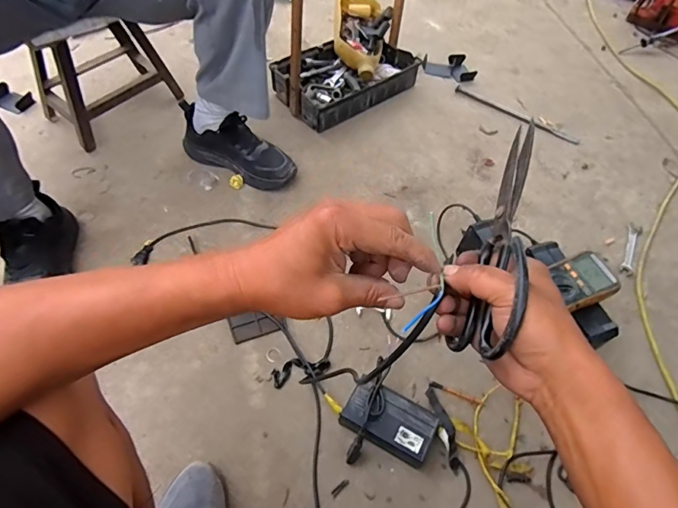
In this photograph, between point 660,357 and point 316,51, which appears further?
point 316,51

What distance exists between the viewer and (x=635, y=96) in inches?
44.15

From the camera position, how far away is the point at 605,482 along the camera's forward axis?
0.848 ft

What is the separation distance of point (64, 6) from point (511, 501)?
1.017m

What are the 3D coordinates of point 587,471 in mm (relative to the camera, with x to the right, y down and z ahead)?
(155, 136, 268)

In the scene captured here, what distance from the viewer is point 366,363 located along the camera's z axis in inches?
30.16

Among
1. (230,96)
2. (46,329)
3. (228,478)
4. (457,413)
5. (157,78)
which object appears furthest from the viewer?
(157,78)

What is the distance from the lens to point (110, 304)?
0.893 ft

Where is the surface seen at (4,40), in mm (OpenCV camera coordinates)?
(-489, -313, 672)

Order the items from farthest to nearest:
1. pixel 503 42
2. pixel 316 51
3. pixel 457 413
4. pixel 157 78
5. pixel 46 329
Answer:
pixel 503 42
pixel 316 51
pixel 157 78
pixel 457 413
pixel 46 329

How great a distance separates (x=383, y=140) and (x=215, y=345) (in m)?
0.590

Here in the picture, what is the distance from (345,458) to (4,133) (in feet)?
2.305

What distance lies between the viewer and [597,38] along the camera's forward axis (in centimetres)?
124.6

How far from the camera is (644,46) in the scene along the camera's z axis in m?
1.206

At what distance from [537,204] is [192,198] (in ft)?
2.423

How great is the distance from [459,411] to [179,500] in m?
0.440

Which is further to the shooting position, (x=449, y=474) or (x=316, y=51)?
(x=316, y=51)

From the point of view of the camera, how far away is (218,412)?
0.712m

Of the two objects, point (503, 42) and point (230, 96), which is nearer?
point (230, 96)

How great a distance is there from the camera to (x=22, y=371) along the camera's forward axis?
0.842 feet

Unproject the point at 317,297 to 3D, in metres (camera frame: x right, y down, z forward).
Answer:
(-0.014, 0.029, 0.294)

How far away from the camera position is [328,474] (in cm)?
67.0

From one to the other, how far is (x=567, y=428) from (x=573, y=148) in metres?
0.937
